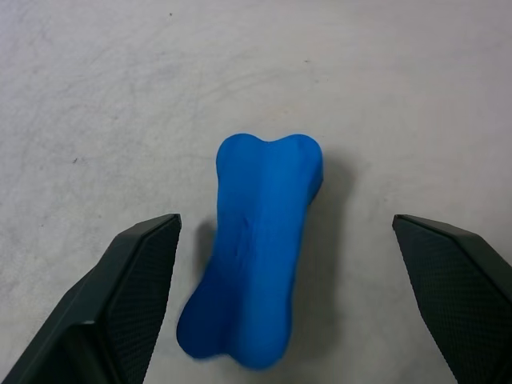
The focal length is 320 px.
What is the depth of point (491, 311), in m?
0.061
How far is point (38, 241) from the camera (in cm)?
12.5
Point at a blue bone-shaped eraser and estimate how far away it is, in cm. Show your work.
Pixel: (260, 249)
Edge pixels: (229, 354), (273, 140)
Apparent span = sqrt((273 - 229)^2 + (354 - 140)^2) = 218 px
Real span ≈ 6.8 cm
Distance from the camera = focal length * real span / apparent span = 320 * 6.8 / 218 = 10.0 cm
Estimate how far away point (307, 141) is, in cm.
10.7
